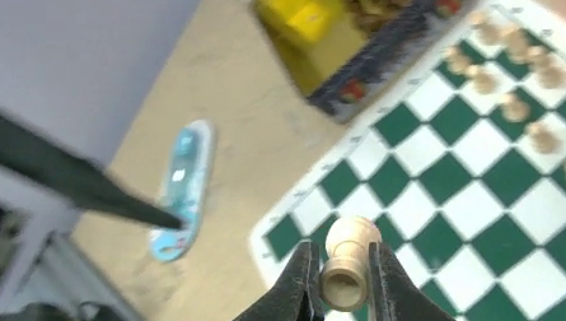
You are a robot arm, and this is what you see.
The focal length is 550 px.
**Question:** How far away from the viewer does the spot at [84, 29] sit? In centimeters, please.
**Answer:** 73.5cm

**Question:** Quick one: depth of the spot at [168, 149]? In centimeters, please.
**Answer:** 69.7cm

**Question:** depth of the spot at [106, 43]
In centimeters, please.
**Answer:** 75.4cm

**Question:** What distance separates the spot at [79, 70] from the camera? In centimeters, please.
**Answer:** 74.6cm

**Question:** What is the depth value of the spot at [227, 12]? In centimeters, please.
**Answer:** 72.9cm

